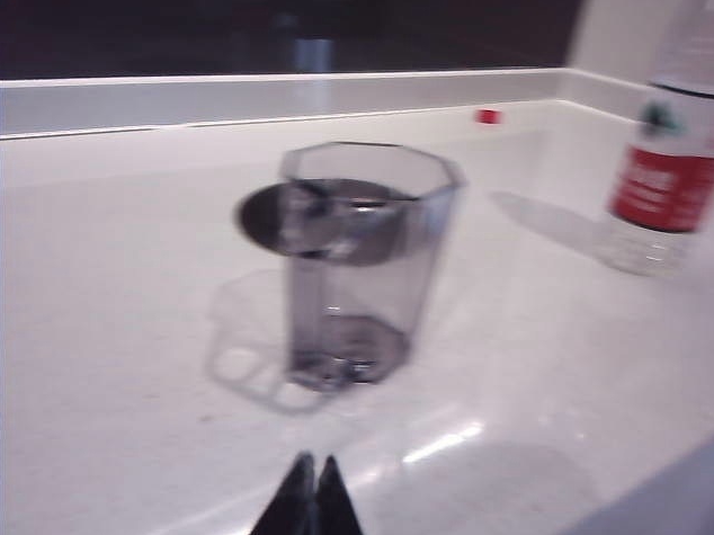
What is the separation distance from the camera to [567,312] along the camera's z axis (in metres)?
0.32

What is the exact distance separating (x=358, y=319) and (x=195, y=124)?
0.50 metres

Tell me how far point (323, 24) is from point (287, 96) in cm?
11.1

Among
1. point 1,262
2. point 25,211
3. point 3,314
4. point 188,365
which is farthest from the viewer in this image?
point 25,211

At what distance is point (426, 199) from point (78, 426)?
0.576ft

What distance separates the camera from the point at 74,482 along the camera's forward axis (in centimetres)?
19.8

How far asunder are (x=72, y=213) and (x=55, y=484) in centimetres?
26.2

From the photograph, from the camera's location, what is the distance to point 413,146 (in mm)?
616

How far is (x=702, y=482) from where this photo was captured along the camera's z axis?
215mm

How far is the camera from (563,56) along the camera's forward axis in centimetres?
93.6

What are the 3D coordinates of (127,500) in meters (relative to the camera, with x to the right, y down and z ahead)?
(-0.085, 0.087, 0.193)

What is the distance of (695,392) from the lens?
264mm

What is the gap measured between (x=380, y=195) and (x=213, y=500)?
6.09 inches

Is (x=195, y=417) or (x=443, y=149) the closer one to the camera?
(x=195, y=417)

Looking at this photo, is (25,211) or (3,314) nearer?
(3,314)

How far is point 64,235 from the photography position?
37.0cm

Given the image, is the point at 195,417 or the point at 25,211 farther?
the point at 25,211

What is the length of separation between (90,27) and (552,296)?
1.855ft

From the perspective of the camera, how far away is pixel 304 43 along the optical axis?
2.290ft

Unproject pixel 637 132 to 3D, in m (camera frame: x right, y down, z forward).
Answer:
(0.196, -0.095, 0.356)

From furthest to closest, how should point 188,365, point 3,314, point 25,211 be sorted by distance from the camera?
point 25,211 > point 3,314 > point 188,365

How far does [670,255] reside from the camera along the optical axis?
0.37m

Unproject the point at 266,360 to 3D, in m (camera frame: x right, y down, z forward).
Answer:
(-0.047, 0.048, 0.265)
